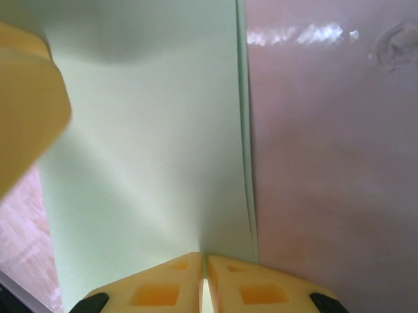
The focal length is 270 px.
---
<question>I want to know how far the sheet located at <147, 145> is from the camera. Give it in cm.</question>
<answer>Around 8.4 cm.</answer>
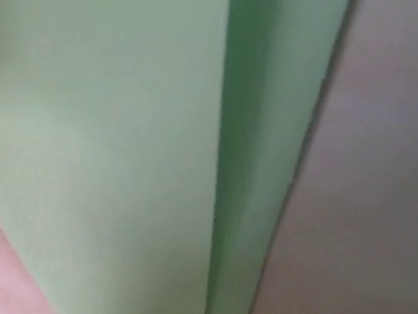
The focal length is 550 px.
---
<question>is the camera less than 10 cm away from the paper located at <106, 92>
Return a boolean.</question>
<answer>True</answer>
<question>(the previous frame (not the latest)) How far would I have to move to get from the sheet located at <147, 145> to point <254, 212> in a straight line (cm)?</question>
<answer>roughly 3.8 cm</answer>
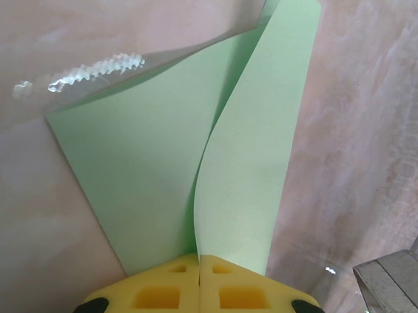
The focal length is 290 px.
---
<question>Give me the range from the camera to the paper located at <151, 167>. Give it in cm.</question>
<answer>Maybe 7.4 cm.</answer>
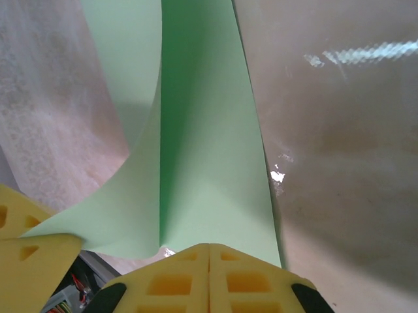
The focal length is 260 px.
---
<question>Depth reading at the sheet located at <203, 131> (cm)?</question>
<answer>I'd estimate 11.0 cm.</answer>
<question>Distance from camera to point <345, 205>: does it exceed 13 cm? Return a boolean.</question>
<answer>False</answer>
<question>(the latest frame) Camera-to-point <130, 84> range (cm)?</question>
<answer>13.6 cm from the camera.</answer>
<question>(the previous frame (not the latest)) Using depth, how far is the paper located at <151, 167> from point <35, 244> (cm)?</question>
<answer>Best guess: 3.1 cm.</answer>
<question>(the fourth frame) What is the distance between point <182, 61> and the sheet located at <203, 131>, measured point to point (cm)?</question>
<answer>The distance is about 2.9 cm.</answer>
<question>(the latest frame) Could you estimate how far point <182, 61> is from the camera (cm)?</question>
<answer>10.4 cm from the camera.</answer>
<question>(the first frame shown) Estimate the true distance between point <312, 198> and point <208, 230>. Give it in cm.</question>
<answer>Straight line: 3.6 cm.</answer>
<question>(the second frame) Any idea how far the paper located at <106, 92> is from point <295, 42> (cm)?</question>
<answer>approx 2.3 cm</answer>
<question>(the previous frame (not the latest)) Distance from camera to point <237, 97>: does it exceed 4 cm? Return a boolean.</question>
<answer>True</answer>
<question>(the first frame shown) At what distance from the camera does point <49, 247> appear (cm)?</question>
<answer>Approximately 17.5 cm.</answer>
